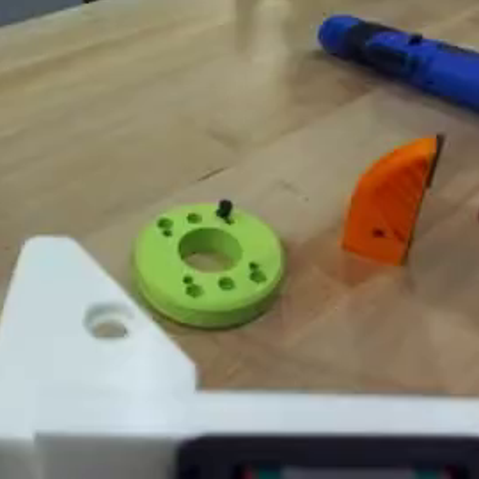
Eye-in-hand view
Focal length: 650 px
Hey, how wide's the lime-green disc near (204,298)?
8.5 centimetres

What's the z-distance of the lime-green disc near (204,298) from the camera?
35.4 centimetres

